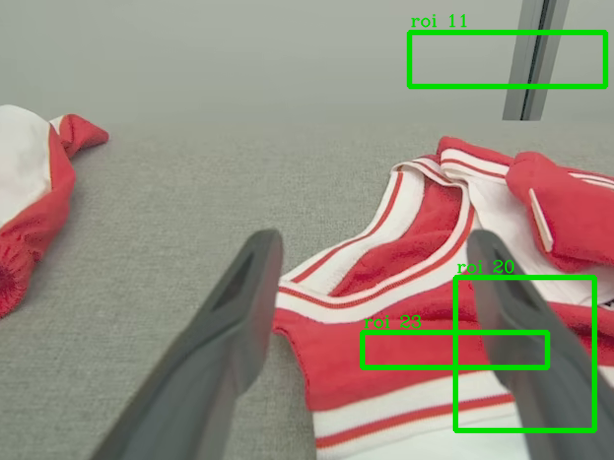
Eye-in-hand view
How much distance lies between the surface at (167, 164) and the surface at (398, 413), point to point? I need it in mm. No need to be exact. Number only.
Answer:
271
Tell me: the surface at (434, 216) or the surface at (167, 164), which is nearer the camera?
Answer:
surface at (434, 216)
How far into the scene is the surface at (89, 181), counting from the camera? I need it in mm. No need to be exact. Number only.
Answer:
368
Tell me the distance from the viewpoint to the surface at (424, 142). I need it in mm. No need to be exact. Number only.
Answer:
387
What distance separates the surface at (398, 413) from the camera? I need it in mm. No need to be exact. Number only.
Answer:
182
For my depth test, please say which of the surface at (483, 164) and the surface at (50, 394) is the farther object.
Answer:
surface at (483, 164)
